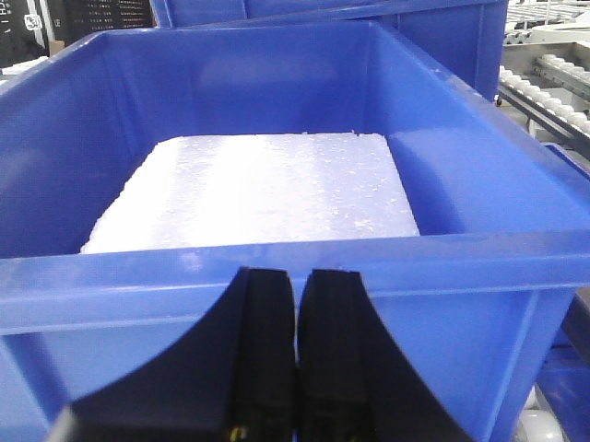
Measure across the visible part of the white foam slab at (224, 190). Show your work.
True span ≈ 24.9 cm
Opposite edges: (118, 196), (400, 181)
Span in pixels = √((400 − 118)² + (196 − 181)²) = 282 px
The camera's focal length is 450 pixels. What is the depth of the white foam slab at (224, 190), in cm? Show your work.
Depth = focal length × true span / span in pixels = 450 × 24.9 / 282 = 39.7 cm
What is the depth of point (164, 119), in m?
0.627
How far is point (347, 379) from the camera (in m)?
0.077
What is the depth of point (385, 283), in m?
0.165
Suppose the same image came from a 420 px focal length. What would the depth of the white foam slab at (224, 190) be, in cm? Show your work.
Depth = focal length × true span / span in pixels = 420 × 24.9 / 282 = 37.1 cm
